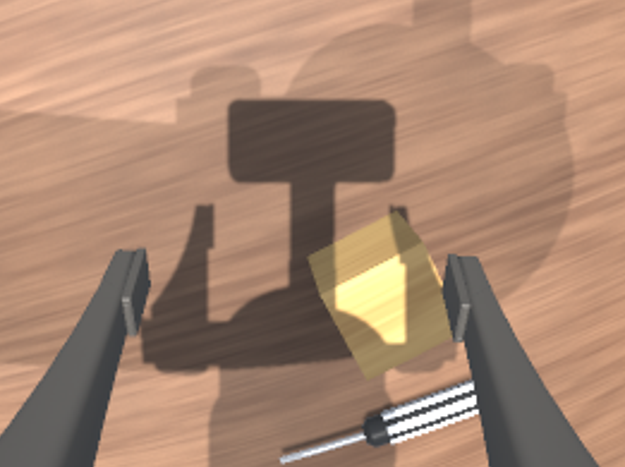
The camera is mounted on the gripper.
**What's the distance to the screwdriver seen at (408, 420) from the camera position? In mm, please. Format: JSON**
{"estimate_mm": 296}

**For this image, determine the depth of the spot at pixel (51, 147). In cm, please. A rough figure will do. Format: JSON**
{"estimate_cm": 26}

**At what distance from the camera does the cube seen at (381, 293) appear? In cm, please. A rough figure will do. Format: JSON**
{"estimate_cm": 25}

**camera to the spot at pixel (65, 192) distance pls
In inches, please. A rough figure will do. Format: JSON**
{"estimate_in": 10}

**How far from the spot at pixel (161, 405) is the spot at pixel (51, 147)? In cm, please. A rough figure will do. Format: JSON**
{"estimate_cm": 12}

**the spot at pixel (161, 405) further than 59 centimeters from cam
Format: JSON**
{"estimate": false}

